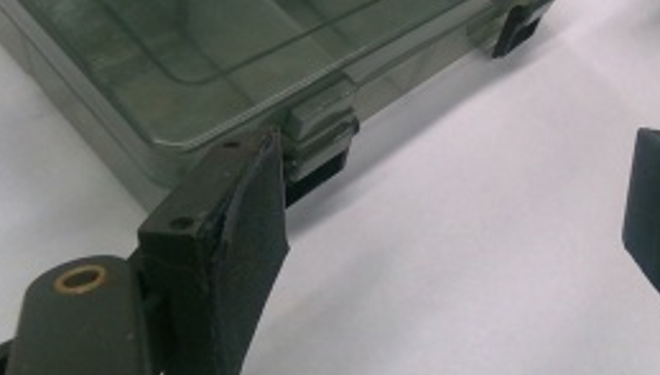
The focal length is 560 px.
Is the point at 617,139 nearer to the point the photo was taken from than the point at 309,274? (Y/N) N.
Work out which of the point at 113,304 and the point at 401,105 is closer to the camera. That would be the point at 113,304.
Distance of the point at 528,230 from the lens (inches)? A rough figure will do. Maybe 7 inches.
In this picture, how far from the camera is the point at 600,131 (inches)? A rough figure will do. It's 8 inches away.
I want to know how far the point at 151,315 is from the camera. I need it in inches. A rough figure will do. Maybe 3 inches.
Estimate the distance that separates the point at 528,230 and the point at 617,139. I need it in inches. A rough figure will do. roughly 3 inches
